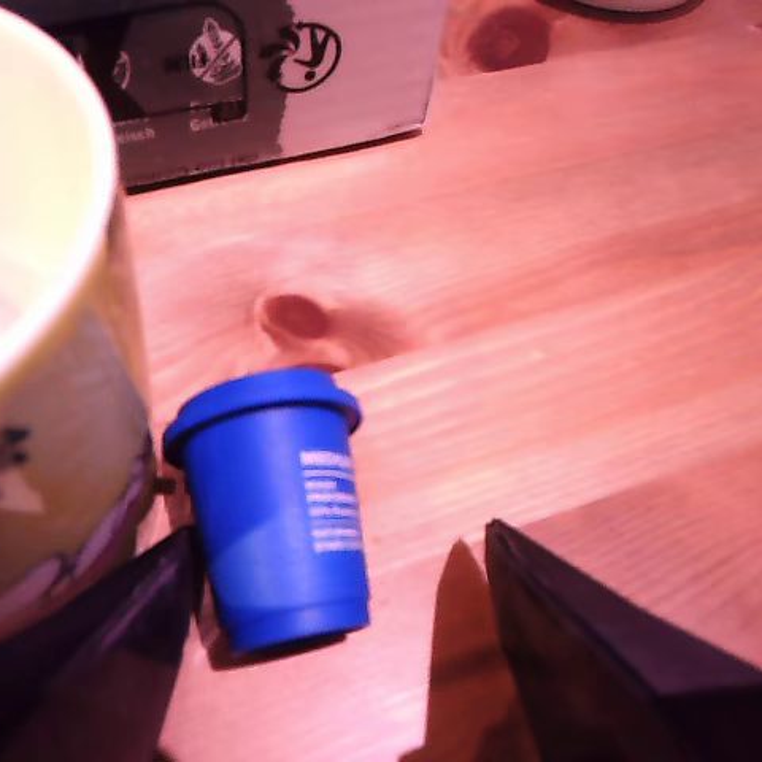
Edge to edge, how wide is the cup at [261, 445] in inches? No need to be exact. Return JSON. Answer: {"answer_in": 1}
